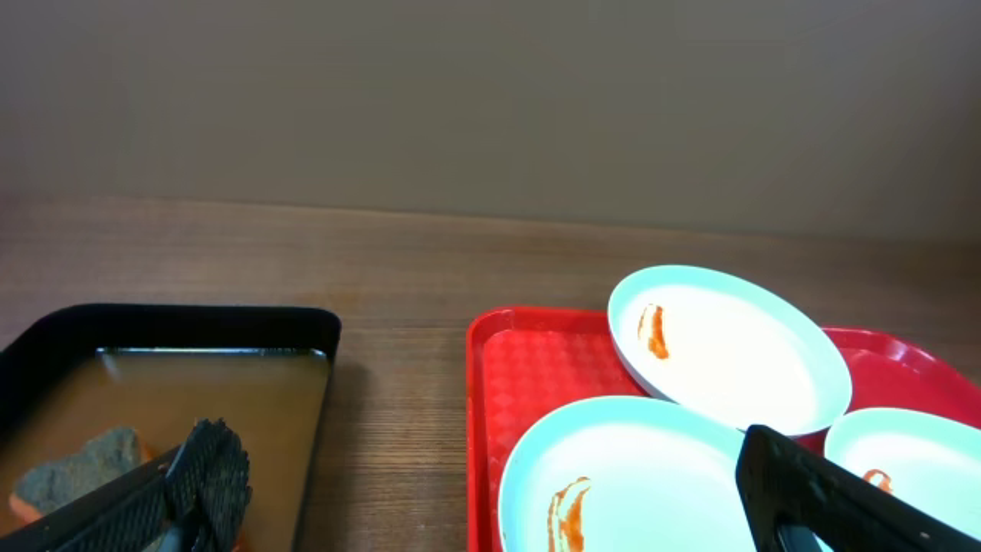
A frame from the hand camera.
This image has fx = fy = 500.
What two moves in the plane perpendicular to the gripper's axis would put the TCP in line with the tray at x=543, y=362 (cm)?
4.0 centimeters right, 15.4 centimeters down
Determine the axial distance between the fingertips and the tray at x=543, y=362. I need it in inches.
About 9.6 inches
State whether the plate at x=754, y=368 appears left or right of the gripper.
Right
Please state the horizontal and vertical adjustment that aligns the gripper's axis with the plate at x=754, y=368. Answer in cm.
21.0 centimeters right, 16.6 centimeters down
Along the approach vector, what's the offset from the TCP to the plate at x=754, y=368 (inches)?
About 9.9 inches
